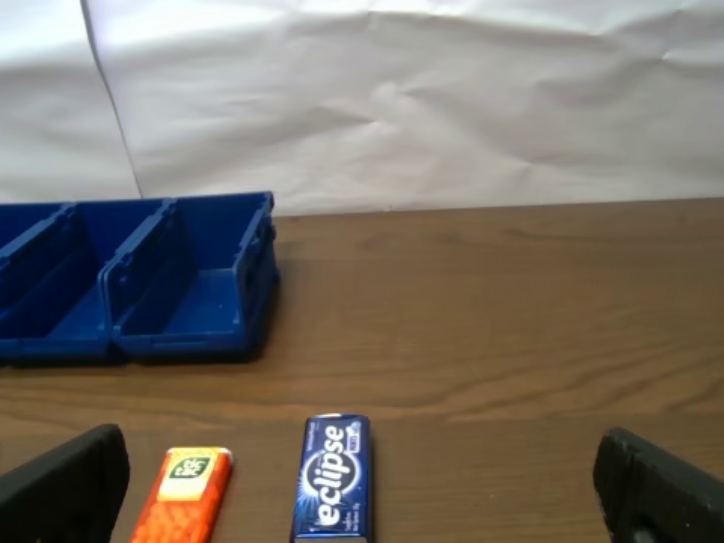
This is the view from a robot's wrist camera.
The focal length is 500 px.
Without moving the blue tray @ (55, 281), would the gripper need to be moved left to get in line with it? Answer: yes
Which lateral direction should the end effector move to get clear of the orange candy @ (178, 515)? Answer: right
Ignoring left and right, is the blue tray @ (55, 281) up or down from the orange candy in the picture? Answer: up
Does the blue tray @ (55, 281) lie farther from the camera than the orange candy, or closer to it? Answer: farther
